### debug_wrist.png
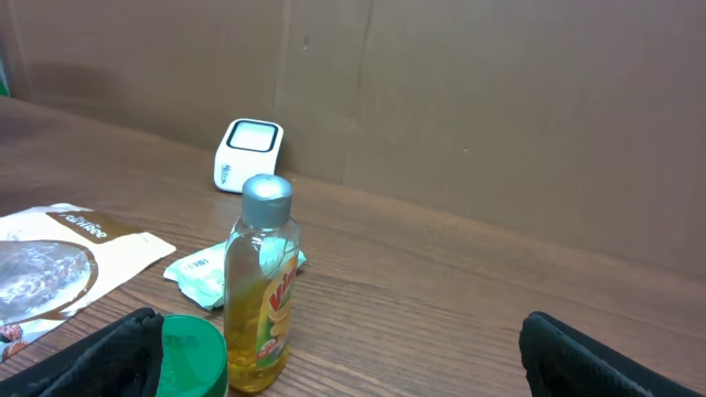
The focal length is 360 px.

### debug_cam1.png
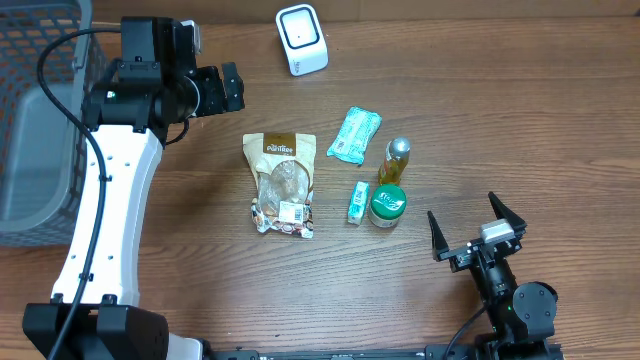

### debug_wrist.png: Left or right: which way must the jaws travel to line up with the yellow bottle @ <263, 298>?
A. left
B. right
A

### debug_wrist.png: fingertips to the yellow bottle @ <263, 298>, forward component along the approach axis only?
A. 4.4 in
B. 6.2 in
A

